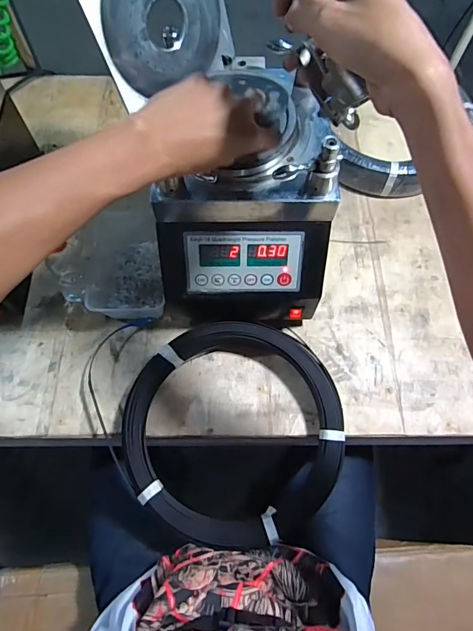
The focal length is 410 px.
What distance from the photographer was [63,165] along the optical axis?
0.916ft

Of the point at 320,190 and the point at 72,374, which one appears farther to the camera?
the point at 72,374

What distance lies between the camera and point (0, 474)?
4.214 ft

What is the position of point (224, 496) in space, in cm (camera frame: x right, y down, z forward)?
(-3.9, 56.4, 128.2)

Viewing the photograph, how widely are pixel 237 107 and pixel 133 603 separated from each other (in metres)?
0.54

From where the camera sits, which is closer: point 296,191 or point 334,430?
point 296,191

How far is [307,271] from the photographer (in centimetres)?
54.7

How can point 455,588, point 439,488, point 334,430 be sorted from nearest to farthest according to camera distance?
point 334,430
point 455,588
point 439,488

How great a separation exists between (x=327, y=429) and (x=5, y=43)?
0.93 metres

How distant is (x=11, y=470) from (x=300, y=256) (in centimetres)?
124.6

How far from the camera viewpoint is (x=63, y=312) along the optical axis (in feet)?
2.21

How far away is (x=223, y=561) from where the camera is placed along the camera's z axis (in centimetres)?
46.2

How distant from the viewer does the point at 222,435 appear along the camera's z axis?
1.979 feet

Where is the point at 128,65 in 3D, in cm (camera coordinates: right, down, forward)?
(-11.8, -27.3, 44.9)

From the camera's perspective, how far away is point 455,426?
1.969 feet

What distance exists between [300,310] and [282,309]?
27mm

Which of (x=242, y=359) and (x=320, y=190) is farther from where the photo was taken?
(x=242, y=359)

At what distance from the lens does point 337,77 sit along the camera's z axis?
328mm

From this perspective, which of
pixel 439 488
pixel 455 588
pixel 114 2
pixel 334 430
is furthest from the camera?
pixel 439 488

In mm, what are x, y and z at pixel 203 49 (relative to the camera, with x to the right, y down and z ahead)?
(-40, -327, 505)

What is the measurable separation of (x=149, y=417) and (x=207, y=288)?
0.21 metres

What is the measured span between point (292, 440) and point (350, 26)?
50.0cm

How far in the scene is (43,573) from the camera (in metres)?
0.65
